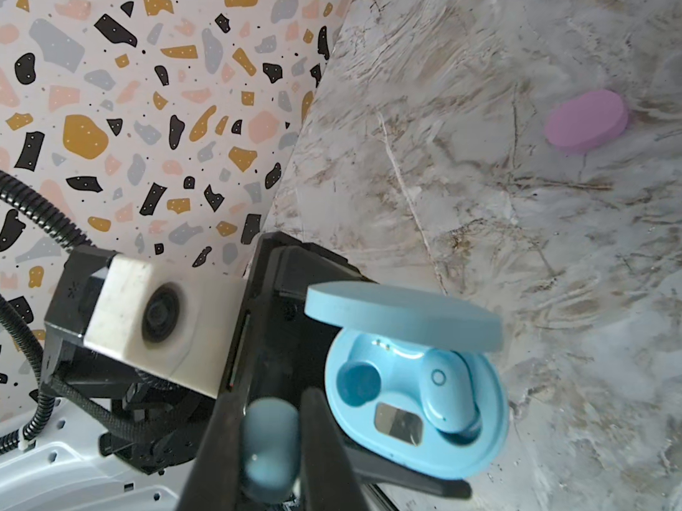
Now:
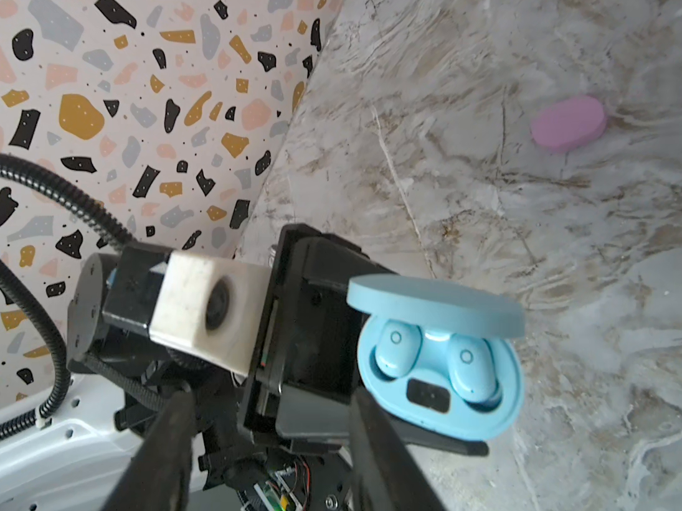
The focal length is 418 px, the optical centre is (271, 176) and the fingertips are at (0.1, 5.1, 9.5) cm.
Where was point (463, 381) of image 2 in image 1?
[434, 406]
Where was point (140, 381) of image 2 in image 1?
[121, 405]
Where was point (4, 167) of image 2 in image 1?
out of view
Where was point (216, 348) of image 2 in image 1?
[158, 362]
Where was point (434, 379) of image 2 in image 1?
[405, 404]
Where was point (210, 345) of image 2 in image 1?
[149, 358]
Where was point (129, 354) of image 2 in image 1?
[102, 376]
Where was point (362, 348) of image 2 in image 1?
[329, 367]
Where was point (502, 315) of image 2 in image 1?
[443, 319]
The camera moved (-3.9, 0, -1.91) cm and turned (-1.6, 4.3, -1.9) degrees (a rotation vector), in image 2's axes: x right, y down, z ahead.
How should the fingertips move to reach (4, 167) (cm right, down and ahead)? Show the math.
In image 1: out of view, so can't triangulate
Estimated depth ≈ 18.5 cm
Right of the camera = (x - centre x) · depth / focal length = (4 - 271) · 18.5 / 418 = -11.8 cm
Down from the camera = (y - centre y) · depth / focal length = (167 - 176) · 18.5 / 418 = -0.4 cm
From the fingertips = (right, down, depth) - fingertips = (-11.8, -0.4, 18.5) - (0.1, 5.1, 9.5) = (-11.9, -5.5, 9.0) cm
Between the fingers? no
